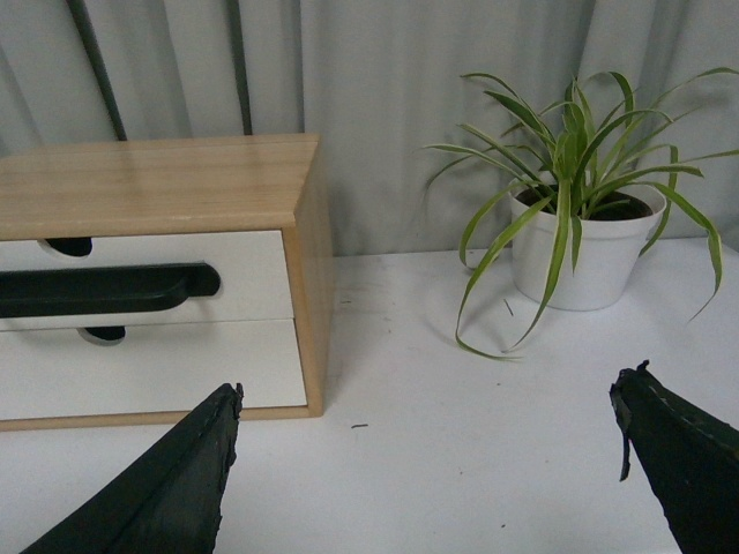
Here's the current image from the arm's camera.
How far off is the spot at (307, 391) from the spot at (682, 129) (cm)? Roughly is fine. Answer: 58
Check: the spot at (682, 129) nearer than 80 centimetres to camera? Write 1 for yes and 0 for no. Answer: 1
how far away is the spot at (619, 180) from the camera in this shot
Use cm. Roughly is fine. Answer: 52
